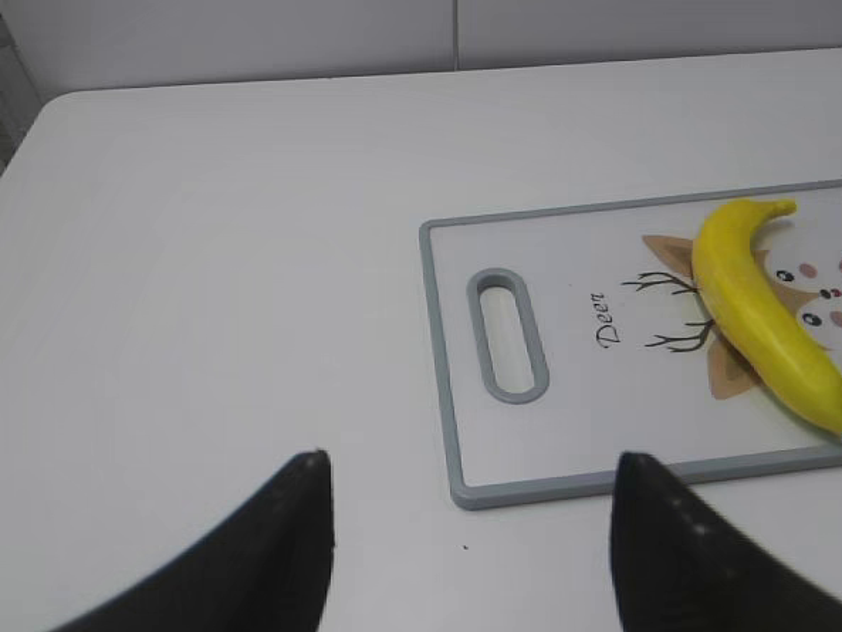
> how far in front of the tool tip is the banana, along the approach
Reply in plain English.
Roughly 9.7 inches ahead of the tips.
> Find the left/right offset of the banana relative to the tips of the gripper. Reply in plain English.
Just about 7.0 inches to the right.
